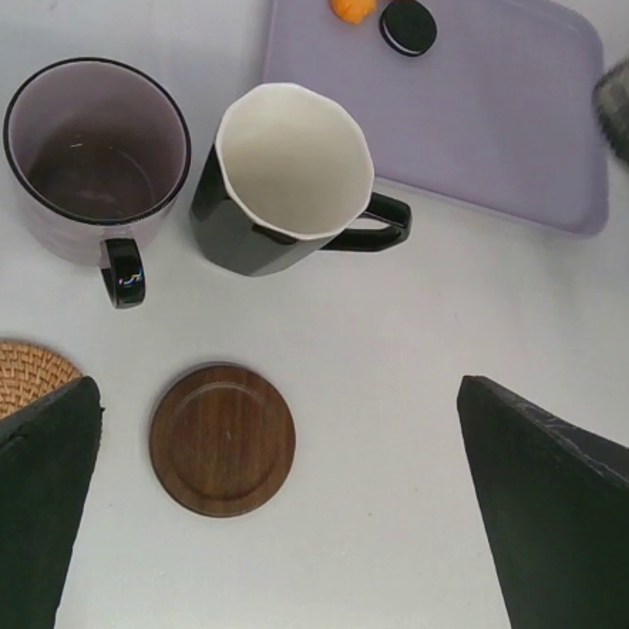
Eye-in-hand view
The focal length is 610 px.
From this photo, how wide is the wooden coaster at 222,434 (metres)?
0.089 metres
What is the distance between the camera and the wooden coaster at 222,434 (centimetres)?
36.9 centimetres
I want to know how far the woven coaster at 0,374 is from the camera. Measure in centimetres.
33.6 centimetres
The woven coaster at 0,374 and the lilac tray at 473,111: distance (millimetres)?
399 millimetres
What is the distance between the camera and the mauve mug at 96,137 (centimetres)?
36.5 centimetres
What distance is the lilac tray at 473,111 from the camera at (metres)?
0.493 metres
